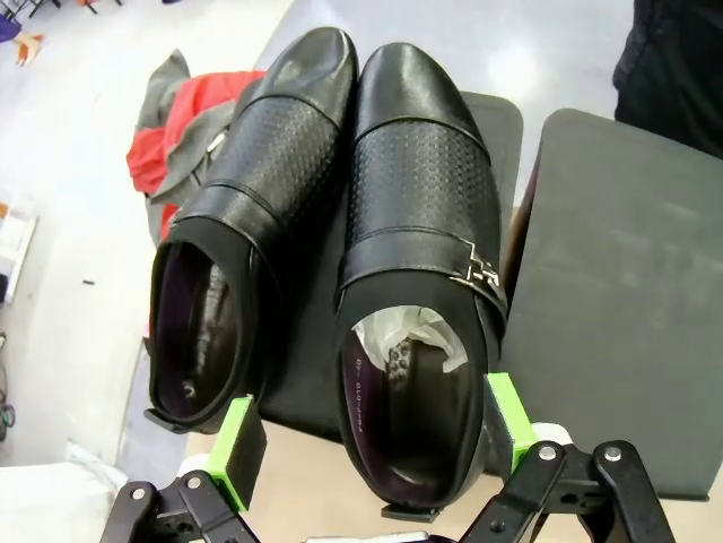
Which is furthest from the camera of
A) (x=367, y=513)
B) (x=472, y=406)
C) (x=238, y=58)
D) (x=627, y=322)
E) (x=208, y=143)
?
(x=238, y=58)

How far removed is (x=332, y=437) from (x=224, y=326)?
0.108m

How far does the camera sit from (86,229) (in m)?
1.622

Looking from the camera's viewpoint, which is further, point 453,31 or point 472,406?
point 453,31

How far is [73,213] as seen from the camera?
1673 millimetres

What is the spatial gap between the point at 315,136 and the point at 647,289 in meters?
0.231

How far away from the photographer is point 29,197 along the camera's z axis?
1810 millimetres

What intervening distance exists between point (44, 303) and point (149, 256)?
2.493 feet

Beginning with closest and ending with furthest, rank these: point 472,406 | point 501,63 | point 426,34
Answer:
point 472,406, point 501,63, point 426,34

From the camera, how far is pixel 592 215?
23.3 centimetres

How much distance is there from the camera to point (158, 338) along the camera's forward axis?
0.220 metres

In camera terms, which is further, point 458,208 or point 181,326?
point 181,326

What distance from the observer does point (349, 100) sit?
23.7 centimetres

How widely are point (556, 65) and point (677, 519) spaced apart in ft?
5.315

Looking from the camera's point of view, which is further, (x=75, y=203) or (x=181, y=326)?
(x=75, y=203)

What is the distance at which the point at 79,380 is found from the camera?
1435 millimetres

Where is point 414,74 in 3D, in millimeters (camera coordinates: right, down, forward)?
(30, -121, 223)

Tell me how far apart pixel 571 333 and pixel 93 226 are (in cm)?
197.6

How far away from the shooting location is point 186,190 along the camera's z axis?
0.630 m

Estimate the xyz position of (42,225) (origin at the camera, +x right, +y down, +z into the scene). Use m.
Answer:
(-1.738, -0.280, 1.723)

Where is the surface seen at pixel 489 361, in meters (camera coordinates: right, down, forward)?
(0.057, 0.038, 0.179)

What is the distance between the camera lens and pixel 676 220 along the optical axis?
0.714 feet

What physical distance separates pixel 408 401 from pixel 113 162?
79.35 inches
